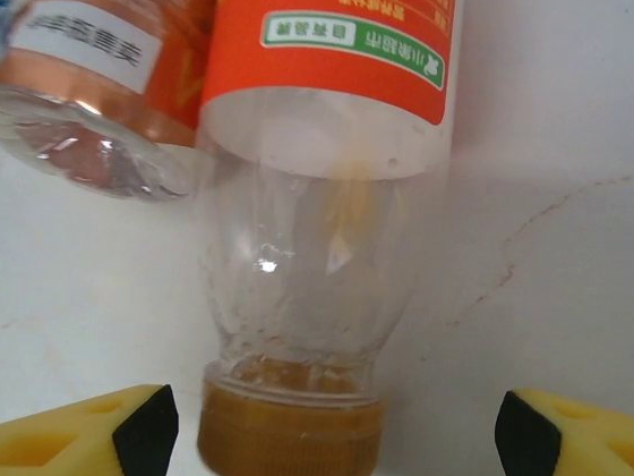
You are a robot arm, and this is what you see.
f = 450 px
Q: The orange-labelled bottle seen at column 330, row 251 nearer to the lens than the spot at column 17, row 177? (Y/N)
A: Y
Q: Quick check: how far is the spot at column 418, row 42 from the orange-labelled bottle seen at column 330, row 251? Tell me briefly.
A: Approximately 43 millimetres.
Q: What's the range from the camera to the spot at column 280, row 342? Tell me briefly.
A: Estimated at 88 millimetres.
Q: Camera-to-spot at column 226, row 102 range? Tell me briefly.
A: Approximately 88 millimetres.
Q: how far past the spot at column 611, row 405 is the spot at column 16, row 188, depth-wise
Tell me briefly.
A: Something like 72 millimetres.
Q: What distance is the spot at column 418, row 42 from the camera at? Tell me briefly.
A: Around 84 millimetres.
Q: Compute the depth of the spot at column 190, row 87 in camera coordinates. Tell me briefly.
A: Maybe 103 millimetres.
